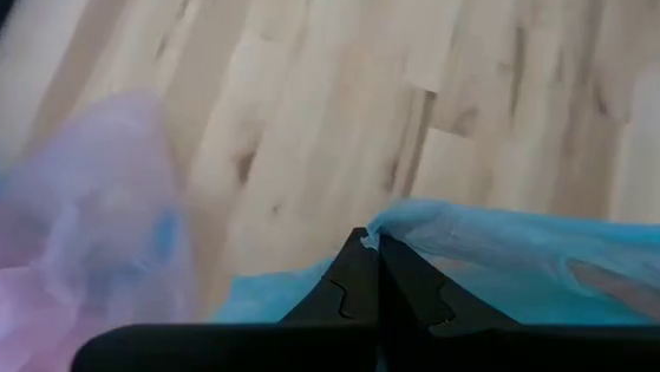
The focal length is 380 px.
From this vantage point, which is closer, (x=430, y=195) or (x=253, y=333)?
(x=253, y=333)

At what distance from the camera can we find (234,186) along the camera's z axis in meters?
0.309

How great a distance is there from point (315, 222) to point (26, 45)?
27.7 centimetres

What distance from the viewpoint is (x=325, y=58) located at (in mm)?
330

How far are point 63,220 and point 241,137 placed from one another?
14.0cm

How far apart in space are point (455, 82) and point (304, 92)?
13.3cm

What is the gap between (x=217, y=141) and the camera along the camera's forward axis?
31.4 centimetres

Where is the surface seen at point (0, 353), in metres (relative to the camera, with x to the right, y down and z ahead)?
(-0.148, 0.076, 0.177)

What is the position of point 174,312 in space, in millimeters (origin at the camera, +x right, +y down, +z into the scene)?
(-92, 75, 229)

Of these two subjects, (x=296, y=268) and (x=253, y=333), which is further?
(x=296, y=268)

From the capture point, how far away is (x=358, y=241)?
0.317 feet

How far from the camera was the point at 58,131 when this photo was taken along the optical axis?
307 mm

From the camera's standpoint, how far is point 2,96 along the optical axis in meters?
0.310

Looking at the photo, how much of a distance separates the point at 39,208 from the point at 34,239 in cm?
1.9

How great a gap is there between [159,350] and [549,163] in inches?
14.16

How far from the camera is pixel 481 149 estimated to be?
32.5cm

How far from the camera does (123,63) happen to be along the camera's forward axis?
0.319m

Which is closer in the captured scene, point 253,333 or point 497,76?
point 253,333

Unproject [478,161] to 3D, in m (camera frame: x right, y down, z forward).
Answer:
(0.128, -0.021, 0.324)

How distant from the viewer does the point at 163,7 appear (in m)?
0.328
